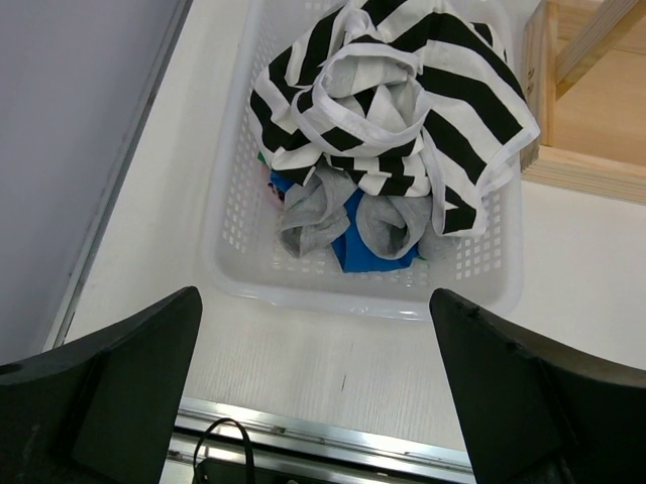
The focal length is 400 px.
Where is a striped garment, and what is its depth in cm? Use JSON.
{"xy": [400, 93], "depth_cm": 27.8}
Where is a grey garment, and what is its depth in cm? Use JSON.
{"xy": [315, 221], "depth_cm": 33.3}
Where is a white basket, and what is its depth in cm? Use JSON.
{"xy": [247, 262], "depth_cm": 38.1}
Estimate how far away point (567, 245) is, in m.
0.44
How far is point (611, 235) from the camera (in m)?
0.45
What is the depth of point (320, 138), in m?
0.27
